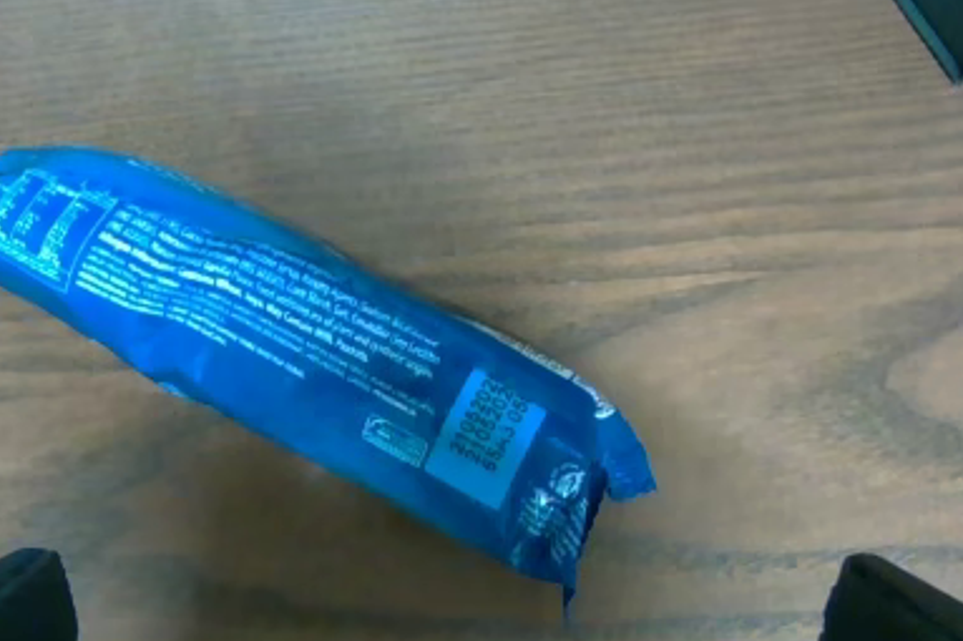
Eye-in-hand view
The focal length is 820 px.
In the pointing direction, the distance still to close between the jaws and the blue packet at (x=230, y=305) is 8.7 cm.
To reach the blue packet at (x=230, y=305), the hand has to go left.
